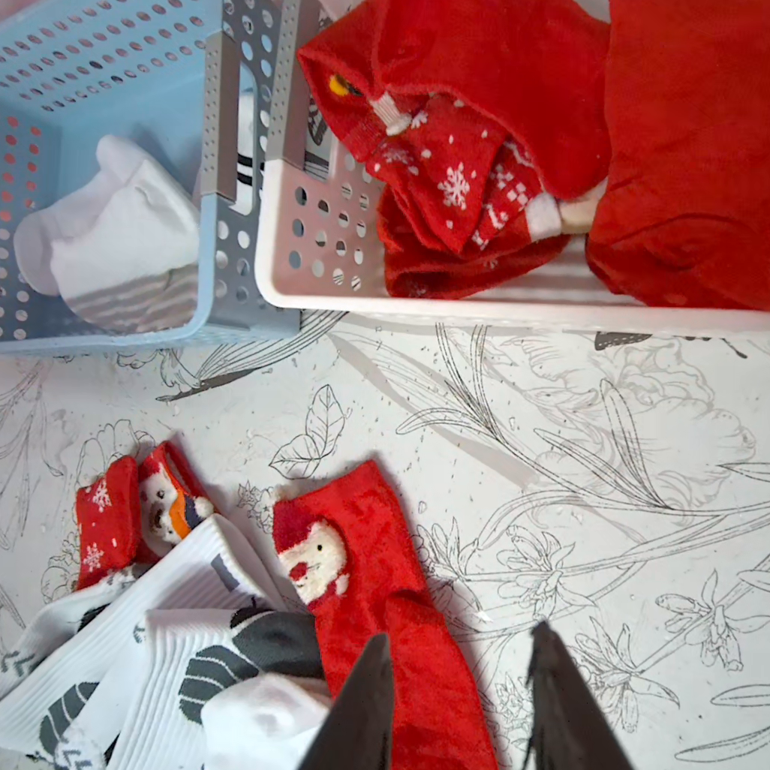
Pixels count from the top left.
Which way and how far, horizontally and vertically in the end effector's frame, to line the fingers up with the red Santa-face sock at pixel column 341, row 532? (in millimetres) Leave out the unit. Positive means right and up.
(-73, -126)
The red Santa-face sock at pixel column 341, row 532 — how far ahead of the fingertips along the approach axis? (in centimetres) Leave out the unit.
16.9
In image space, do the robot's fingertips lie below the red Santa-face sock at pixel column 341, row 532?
yes
